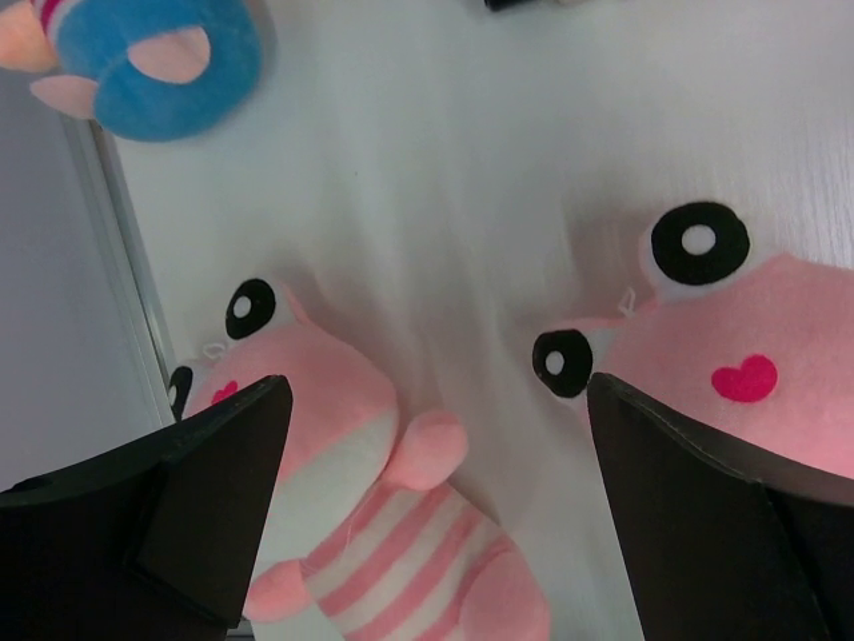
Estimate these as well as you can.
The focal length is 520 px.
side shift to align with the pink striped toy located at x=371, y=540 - Left: 2.6 centimeters.
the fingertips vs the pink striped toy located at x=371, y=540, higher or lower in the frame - Higher.
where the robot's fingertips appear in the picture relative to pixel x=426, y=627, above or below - Above.
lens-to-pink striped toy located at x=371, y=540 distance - 21.4 centimeters.
